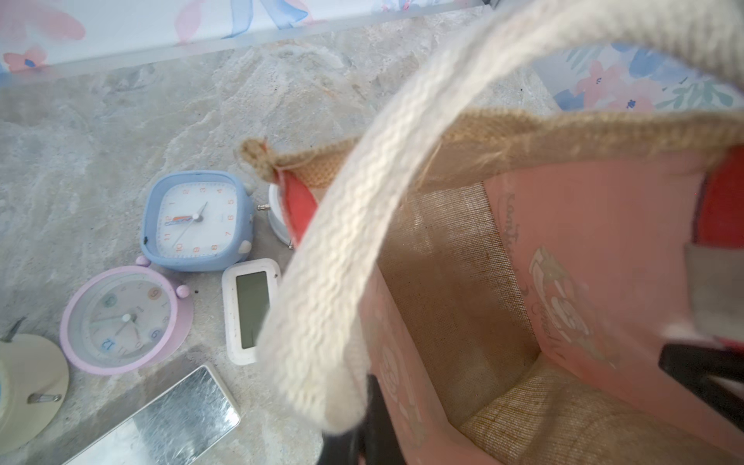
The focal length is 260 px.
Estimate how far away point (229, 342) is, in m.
0.237
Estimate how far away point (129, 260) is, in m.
0.262
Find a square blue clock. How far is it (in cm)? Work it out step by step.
Pixel: (197, 223)
Endpoints: (194, 271), (200, 170)
Size in pixels = √((200 - 194)² + (271 - 170)²) = 101 px
Actual size ≈ 9.4 cm
Depth = focal length · actual size / size in pixels = 260 · 9.4 / 101 = 24.2 cm
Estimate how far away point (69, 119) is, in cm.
28.6
